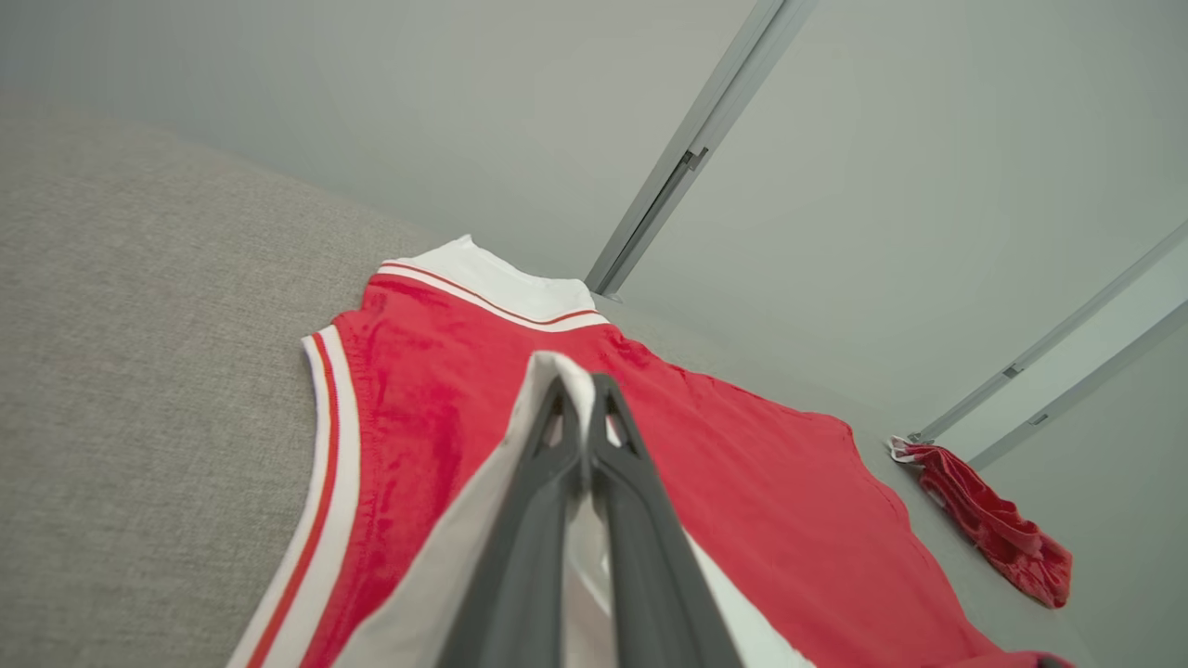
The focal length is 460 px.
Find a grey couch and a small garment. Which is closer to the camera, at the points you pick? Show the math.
Grey couch: at (183, 258), depth ≈ 20.2 cm
Small garment: at (1028, 558), depth ≈ 40.8 cm
Depths: 20.2 < 40.8
Closer: grey couch
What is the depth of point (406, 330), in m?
0.224
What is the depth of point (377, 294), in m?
0.238
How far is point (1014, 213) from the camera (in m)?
0.786
